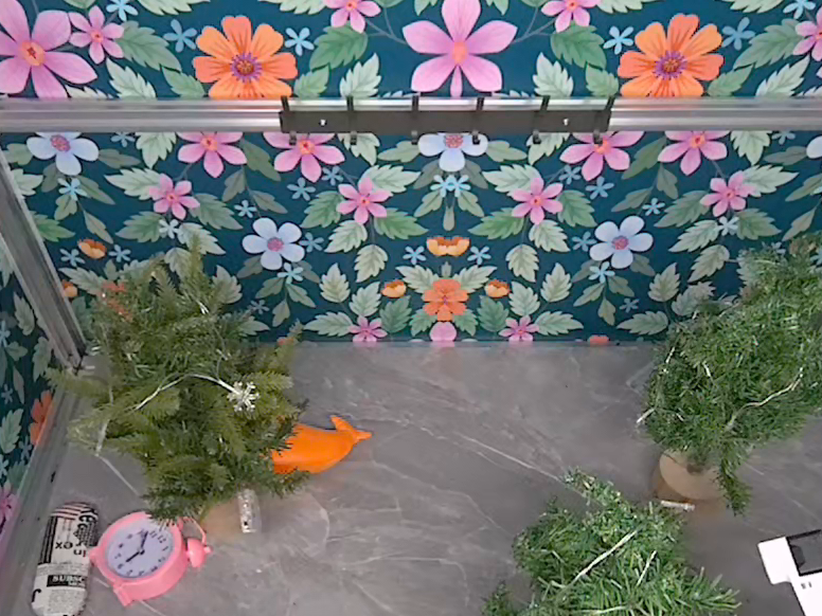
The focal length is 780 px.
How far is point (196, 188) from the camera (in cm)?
104.4
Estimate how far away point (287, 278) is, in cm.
116.9
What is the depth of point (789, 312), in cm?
76.6
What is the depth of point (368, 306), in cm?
120.9
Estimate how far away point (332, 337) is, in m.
1.252
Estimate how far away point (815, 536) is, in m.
0.568
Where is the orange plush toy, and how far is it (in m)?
(310, 448), 1.060 m
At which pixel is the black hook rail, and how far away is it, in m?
(291, 121), 0.934 m
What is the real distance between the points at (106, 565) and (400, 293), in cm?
57.3
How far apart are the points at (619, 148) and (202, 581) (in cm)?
77.0
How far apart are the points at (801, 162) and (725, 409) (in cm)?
41.8
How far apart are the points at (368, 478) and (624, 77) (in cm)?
60.3
